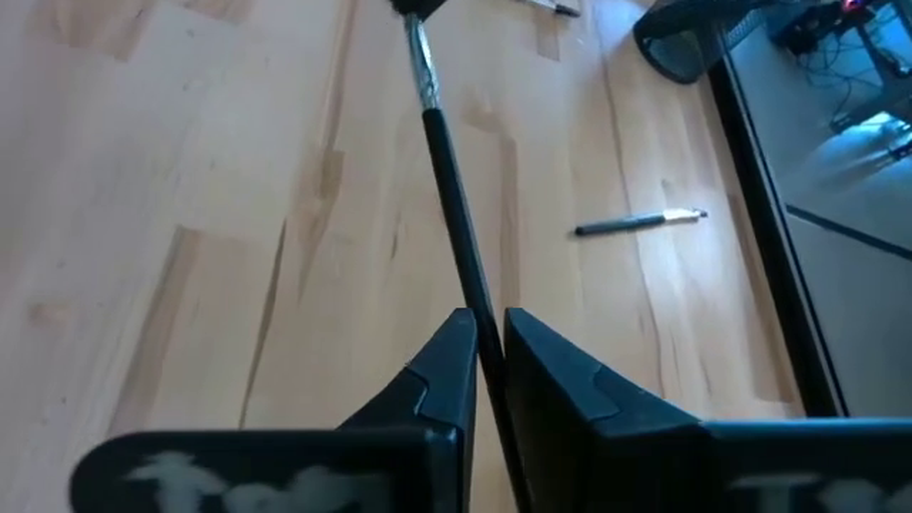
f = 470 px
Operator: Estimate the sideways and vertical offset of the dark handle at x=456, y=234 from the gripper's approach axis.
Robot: Left by 0.4 inches, up by 0.8 inches
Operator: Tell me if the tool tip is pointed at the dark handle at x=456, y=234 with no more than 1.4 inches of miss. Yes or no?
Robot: Yes
